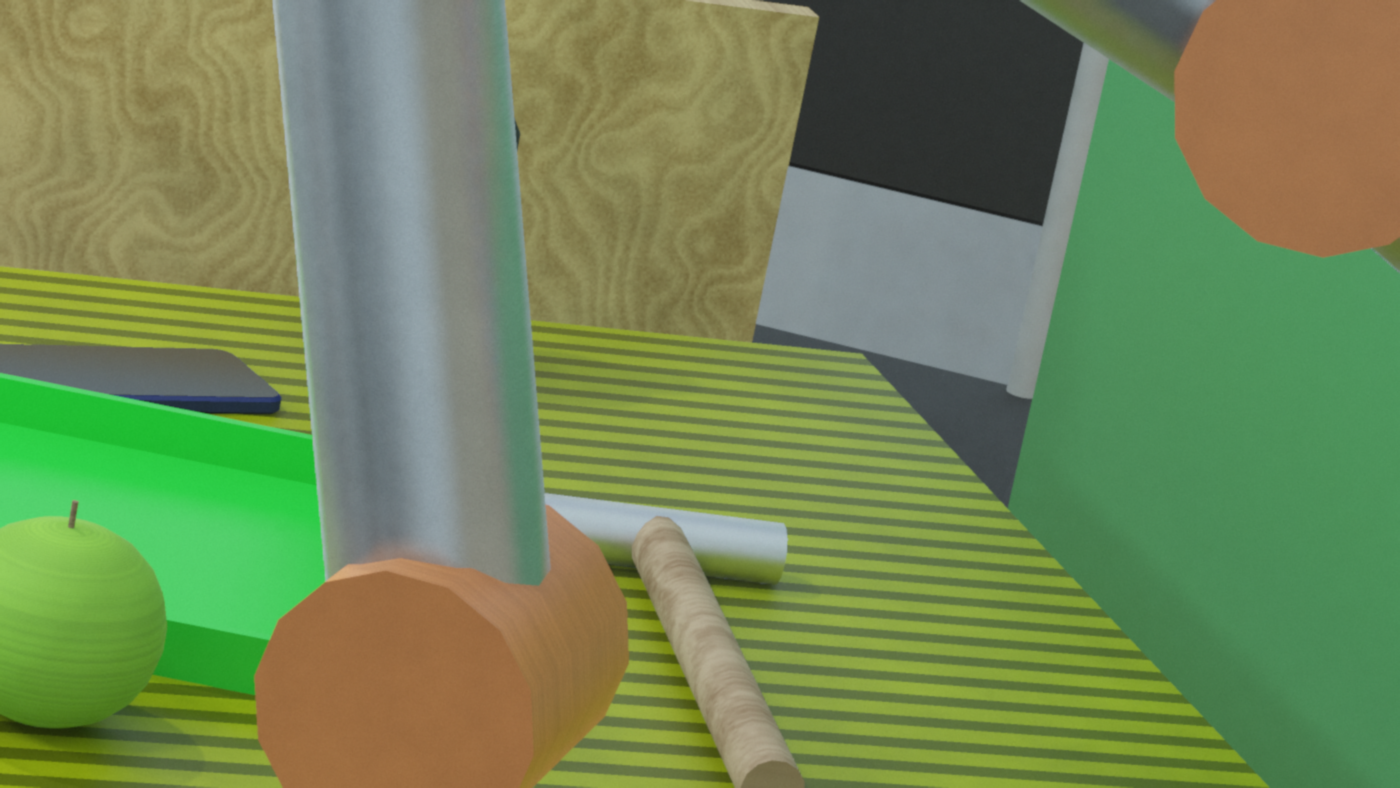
Camera distance of the hammer at (x=698, y=616)?
6.3 ft

Along the viewing direction, how far away is the surface at (x=136, y=669)?
5.7 ft

What depth would a depth sensor at the camera report for the surface at (x=61, y=268)?
8.2 ft

Tell me how far into the scene the surface at (x=639, y=436) sits, measured from the camera.
7.3 ft

Depth of the surface at (x=160, y=467) from the viewer?
6.7 ft

What is the distance between the surface at (x=160, y=467) and the hammer at (x=698, y=616), measured point to point?
0.9 ft

How far does the surface at (x=357, y=731) lie from the point of view of this shot?
4.7 ft

